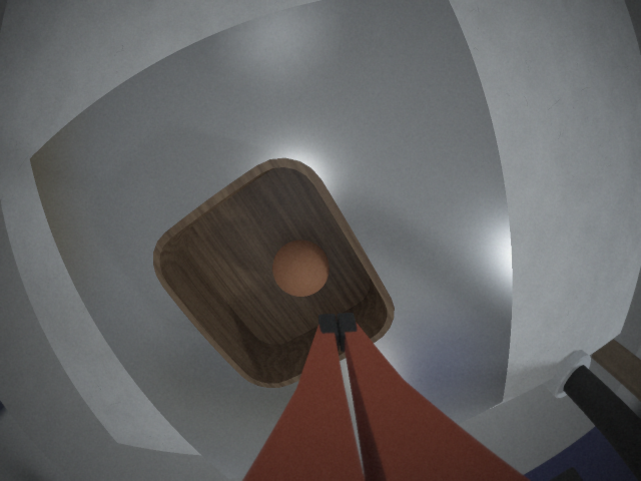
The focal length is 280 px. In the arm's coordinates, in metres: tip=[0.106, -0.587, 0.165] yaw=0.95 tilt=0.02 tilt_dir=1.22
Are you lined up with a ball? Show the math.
Ball: pixel (300, 268)
Where the gripper would land: (322, 261)
Error right in the image ≈ -0.014 m
Error up in the image ≈ 0.000 m
Image right, in the arm's axes = (cos(yaw), sin(yaw)) = (cos(0.95), sin(0.95)) = (0.582, 0.813)
Image up, in the arm's axes = (-sin(yaw), cos(yaw)) = (-0.813, 0.582)
Move = error right × image right + error up × image up = -0.014 × (0.582, 0.813) + 0.000 × (-0.813, 0.582) = (-0.008, -0.011) m
Target = tip + move = (0.106, -0.587) + (-0.008, -0.011) = (0.098, -0.598) m
Length of the move = √((-0.008)² + (-0.011)²) = 0.014 m
Lined up (within 0.02 m)? 0.014 < 0.02, so yes
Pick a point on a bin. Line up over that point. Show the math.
Bin: pixel (241, 279)
Where the gripper would land: (322, 261)
Error right in the image ≈ -0.062 m
Error up in the image ≈ -0.023 m
Image right, in the arm's axes = (cos(yaw), sin(yaw)) = (cos(0.95), sin(0.95)) = (0.582, 0.813)
Image up, in the arm's axes = (-sin(yaw), cos(yaw)) = (-0.813, 0.582)
Move = error right × image right + error up × image up = -0.062 × (0.582, 0.813) + (-0.023) × (-0.813, 0.582) = (-0.017, -0.064) m
Target = tip + move = (0.106, -0.587) + (-0.017, -0.064) = (0.089, -0.651) m
Length of the move = √((-0.017)² + (-0.064)²) = 0.066 m
Lined up before moving (within 0.02 m)? 0.066 ≥ 0.02, so no
